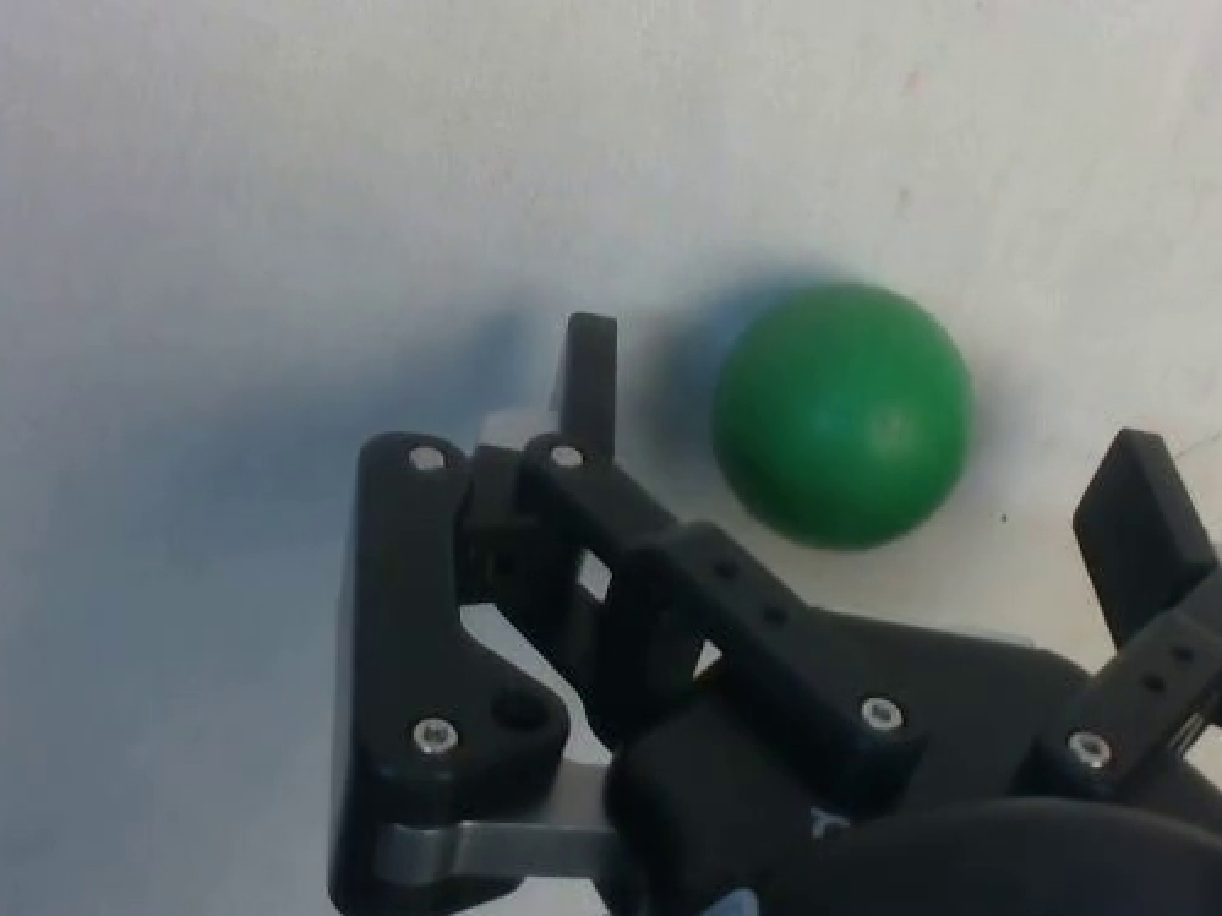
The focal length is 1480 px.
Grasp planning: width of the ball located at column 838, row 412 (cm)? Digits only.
4.2
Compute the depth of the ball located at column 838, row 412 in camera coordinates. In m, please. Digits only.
0.232
